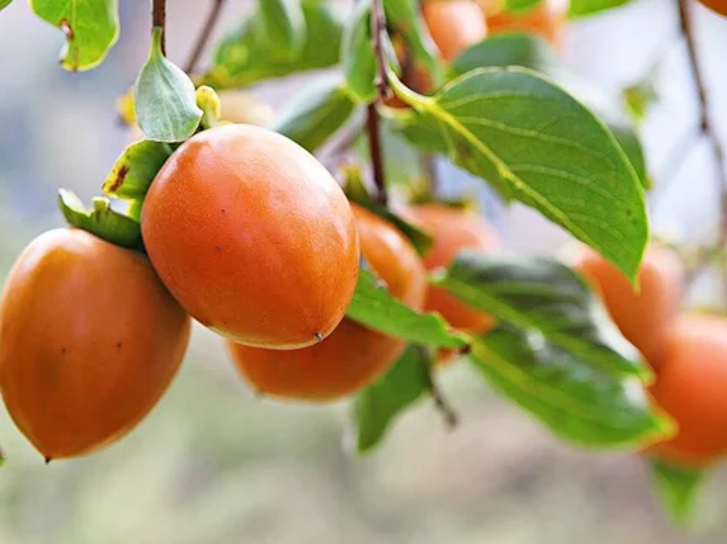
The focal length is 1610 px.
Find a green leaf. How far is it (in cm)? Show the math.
Position in the image: (548, 157)
Endpoints: (453, 80), (647, 241)
Size in pixels = √((647 − 453)² + (241 − 80)²) = 252 px
Actual size ≈ 8.7 cm
Depth = focal length × actual size / size in pixels = 1610 × 8.7 / 252 = 55.6 cm
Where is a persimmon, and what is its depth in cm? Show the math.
Position in the image: (85, 341)
Endpoints: (73, 455), (94, 238)
Size in pixels = √((94 − 73)² + (455 − 238)²) = 218 px
Actual size ≈ 6.8 cm
Depth = focal length × actual size / size in pixels = 1610 × 6.8 / 218 = 50.2 cm
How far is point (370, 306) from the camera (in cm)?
54.0
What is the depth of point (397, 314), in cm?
54.4
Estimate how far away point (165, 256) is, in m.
0.484
